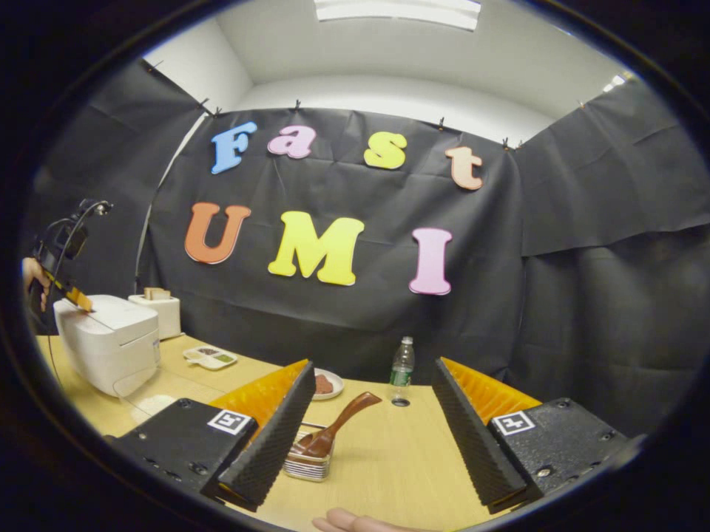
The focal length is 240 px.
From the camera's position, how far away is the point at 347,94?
4.062 feet

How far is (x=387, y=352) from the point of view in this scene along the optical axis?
2.844ft

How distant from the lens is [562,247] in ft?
2.167

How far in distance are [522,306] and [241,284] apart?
1225 mm

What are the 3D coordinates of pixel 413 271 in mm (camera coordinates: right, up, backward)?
(232, -25, -918)

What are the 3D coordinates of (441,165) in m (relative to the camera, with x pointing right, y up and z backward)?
(0.415, 0.561, -1.012)

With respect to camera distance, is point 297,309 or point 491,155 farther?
point 491,155

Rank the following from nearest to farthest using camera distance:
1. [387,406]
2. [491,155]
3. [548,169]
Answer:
[387,406], [548,169], [491,155]

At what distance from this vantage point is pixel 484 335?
33.72 inches

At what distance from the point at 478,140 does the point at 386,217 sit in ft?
2.705

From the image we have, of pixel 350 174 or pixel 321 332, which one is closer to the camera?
pixel 321 332

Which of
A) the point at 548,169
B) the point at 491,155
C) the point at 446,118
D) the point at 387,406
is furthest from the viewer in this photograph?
the point at 446,118

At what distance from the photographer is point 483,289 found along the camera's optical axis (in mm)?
890

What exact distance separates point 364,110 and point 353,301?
125.8 cm

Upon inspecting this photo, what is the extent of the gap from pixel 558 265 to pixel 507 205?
443mm

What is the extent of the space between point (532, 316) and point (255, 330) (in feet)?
3.752

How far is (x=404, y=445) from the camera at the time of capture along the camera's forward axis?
34.7 cm

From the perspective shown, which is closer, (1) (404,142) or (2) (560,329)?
(2) (560,329)

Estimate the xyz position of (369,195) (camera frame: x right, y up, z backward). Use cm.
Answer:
(5.9, 34.9, -99.2)

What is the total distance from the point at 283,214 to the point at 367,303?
0.534m

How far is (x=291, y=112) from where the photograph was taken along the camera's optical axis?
1031mm

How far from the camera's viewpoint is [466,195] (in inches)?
38.70

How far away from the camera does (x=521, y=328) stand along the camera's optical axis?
2.646ft
